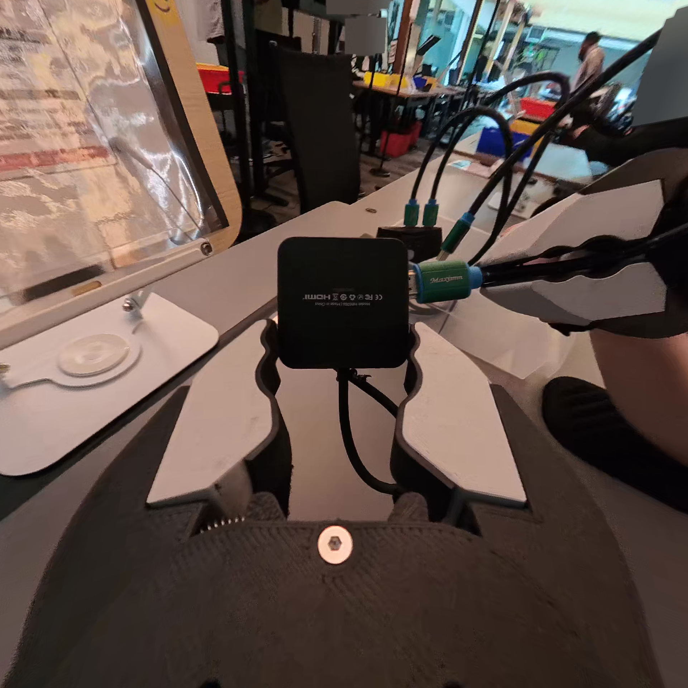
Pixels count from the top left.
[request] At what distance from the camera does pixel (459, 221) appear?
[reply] About 0.234 metres.
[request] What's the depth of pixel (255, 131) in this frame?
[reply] About 2.170 metres.
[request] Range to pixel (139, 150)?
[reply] About 0.227 metres.
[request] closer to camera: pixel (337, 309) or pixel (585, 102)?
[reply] Pixel (337, 309).
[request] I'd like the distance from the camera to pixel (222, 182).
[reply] About 0.292 metres.
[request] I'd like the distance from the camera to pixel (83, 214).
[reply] About 0.204 metres.
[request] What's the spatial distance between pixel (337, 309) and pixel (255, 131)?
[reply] About 2.663 metres.
